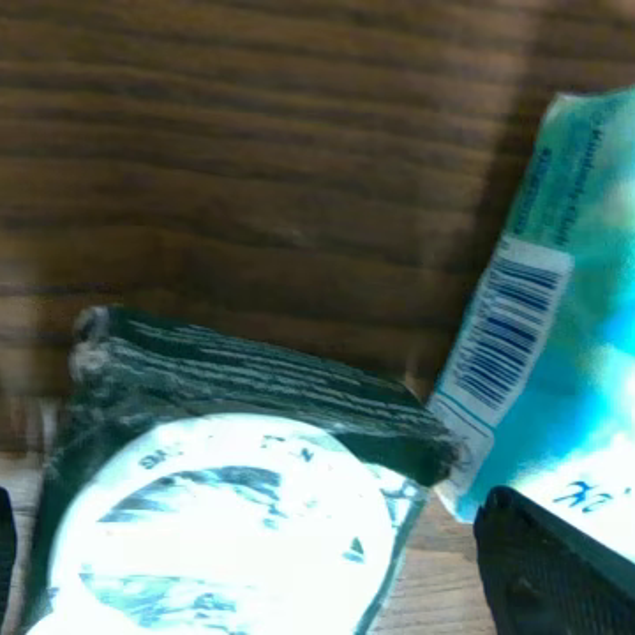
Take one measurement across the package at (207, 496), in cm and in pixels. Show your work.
Actual span ≈ 6.0 cm
Edges: (50, 464), (406, 538)
Span in the image = √((406 − 50)² + (538 − 464)²) = 364 px
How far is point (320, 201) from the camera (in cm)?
10.1
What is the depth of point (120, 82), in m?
0.09
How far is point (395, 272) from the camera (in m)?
0.11
